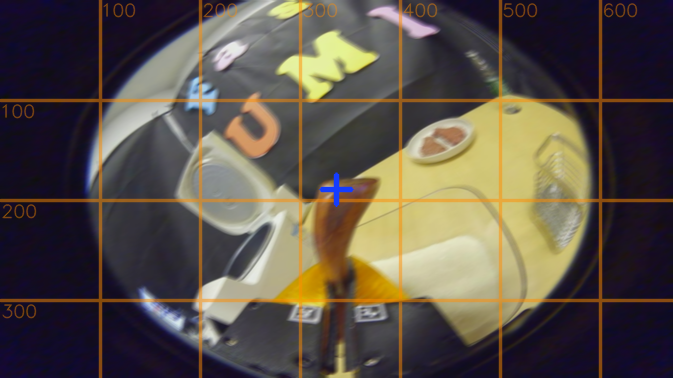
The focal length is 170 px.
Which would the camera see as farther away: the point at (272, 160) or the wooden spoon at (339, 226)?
point at (272, 160)
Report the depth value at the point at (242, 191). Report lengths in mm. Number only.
330
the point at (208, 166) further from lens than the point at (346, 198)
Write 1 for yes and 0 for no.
1
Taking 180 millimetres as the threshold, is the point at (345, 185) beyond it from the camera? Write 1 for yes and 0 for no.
0
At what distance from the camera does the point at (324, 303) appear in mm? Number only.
76
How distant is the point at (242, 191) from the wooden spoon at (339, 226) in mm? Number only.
326
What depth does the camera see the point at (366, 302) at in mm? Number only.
75
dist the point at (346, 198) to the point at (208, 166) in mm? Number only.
357
